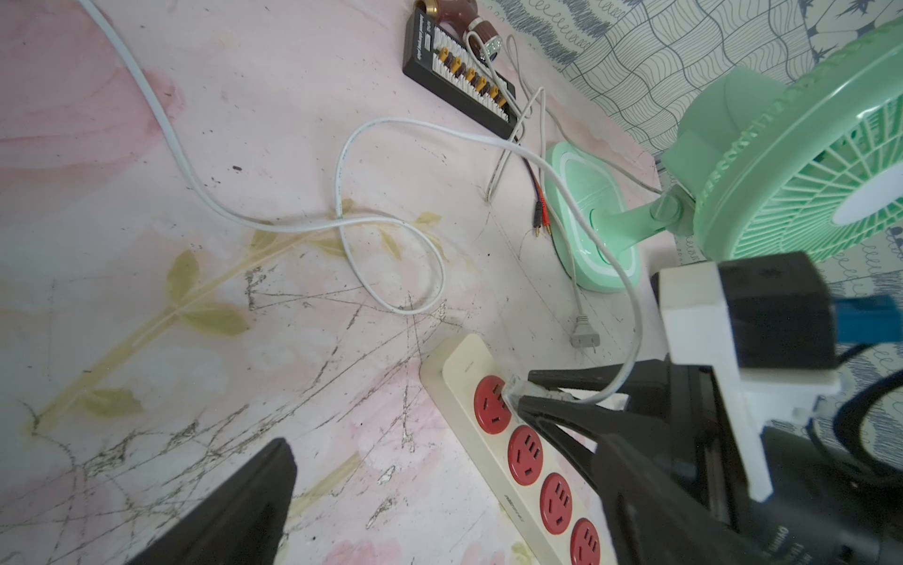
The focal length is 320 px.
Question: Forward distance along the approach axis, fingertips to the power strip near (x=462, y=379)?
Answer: The power strip near (x=462, y=379) is 4.0 inches ahead.

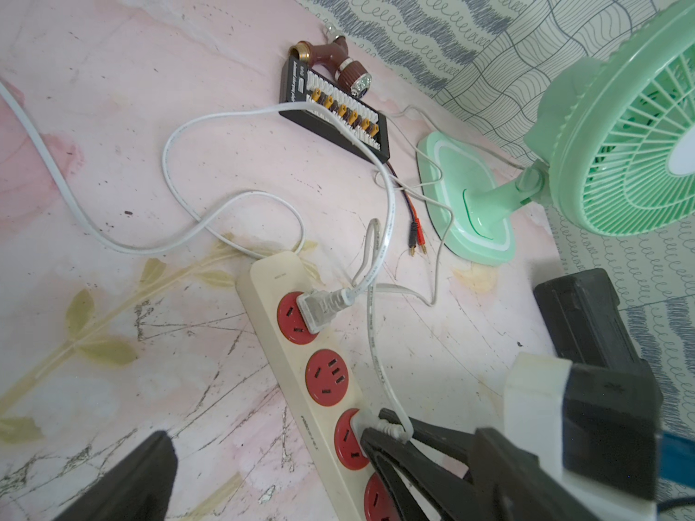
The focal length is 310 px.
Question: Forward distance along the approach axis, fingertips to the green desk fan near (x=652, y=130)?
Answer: The green desk fan near (x=652, y=130) is 8.9 inches ahead.

